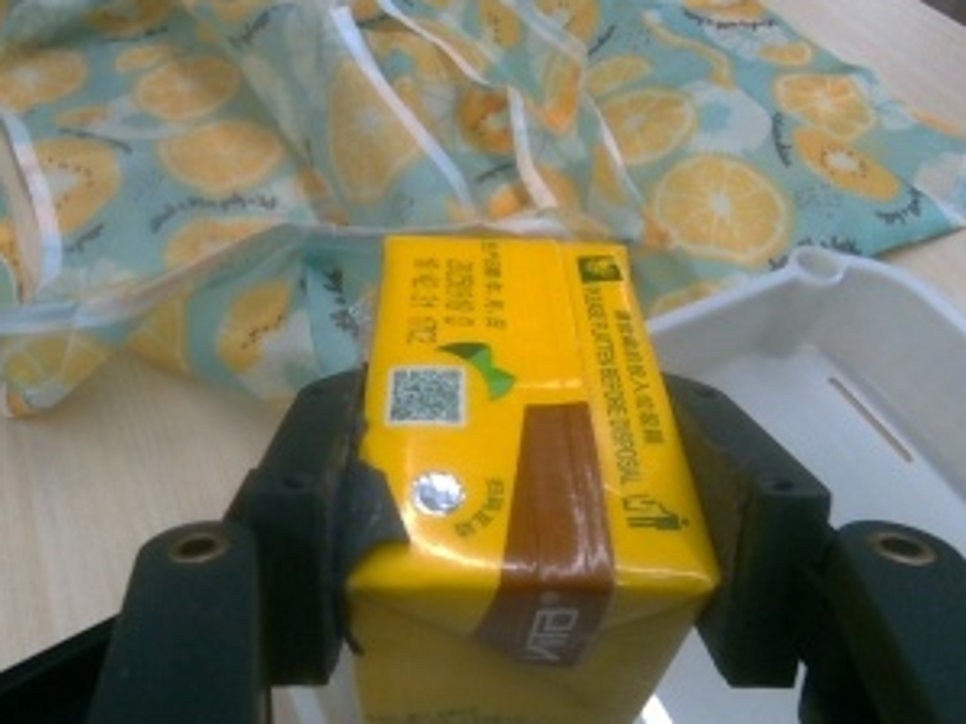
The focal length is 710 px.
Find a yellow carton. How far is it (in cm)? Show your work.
Position in the image: (521, 615)
Endpoints: (395, 500), (696, 500)
Span in pixels = 696 - 395 = 301 px
Physical span ≈ 3.4 cm
Distance from the camera = focal length * physical span / span in pixels = 710 * 3.4 / 301 = 8.0 cm
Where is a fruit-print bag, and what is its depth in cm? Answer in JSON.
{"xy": [159, 153], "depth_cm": 28.6}
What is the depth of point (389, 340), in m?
0.094
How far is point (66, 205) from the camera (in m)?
0.269
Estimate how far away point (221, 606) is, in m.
0.059
